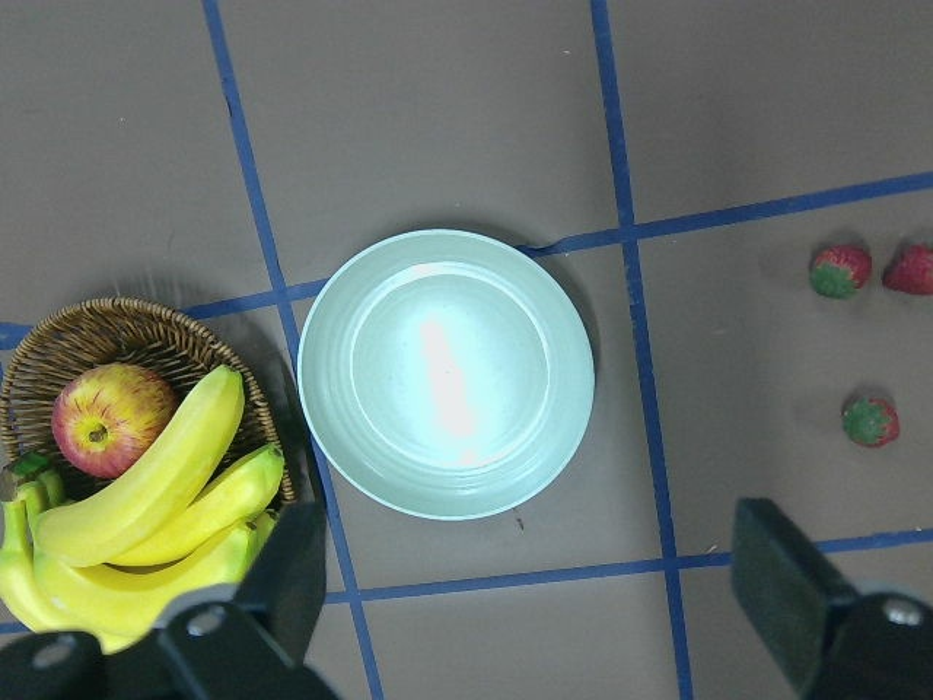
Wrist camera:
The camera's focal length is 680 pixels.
Left/right offset of the strawberry at (840, 270) with respect to the end effector? Tell me briefly.
Answer: About 20 centimeters to the right, I think.
wrist cam: the strawberry at (840, 270) above or below the jaws' center line, how far
Answer in a sentence.
Answer: Offset is 3 centimeters up.
Which way is the pale mint plate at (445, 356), left or right of the gripper jaws? Tell me briefly.
Answer: Going by the photo, left.
if the hand moves 62 centimeters straight ahead, does it still fall short of the pale mint plate
Answer: No
how much further forward from fingertips to the strawberry at (840, 270)
Tell me briefly.
Answer: 26 centimeters from the fingertips.
